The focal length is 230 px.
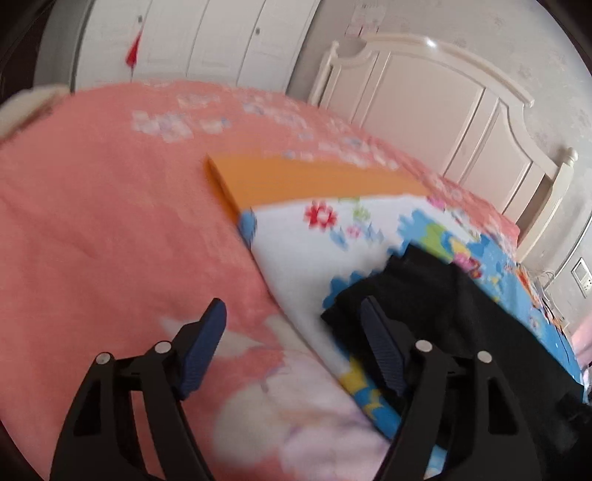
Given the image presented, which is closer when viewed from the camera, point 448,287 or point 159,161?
point 448,287

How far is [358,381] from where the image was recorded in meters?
0.128

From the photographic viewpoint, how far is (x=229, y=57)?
3.818 ft

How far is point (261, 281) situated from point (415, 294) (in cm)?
12.5

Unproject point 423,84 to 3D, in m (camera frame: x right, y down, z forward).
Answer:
(0.622, -0.774, 0.782)

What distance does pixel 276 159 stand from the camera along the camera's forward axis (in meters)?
0.347

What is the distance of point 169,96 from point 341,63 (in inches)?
43.39

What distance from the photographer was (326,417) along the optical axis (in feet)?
0.343

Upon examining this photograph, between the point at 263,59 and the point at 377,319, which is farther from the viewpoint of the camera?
the point at 263,59

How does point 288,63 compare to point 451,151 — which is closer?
point 451,151

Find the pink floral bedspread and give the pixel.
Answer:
(92, 222)

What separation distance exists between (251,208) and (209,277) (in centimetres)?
9.1

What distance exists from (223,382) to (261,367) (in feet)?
0.083

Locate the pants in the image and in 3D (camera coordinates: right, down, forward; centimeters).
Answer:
(444, 307), at (11.7, 5.1, 14.8)

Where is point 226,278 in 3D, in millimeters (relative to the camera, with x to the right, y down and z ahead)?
(-54, 26, 169)

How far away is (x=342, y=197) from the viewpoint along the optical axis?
1.004 ft

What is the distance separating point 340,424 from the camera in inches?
4.03

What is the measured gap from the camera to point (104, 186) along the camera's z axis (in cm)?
19.4

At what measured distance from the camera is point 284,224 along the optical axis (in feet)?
0.732
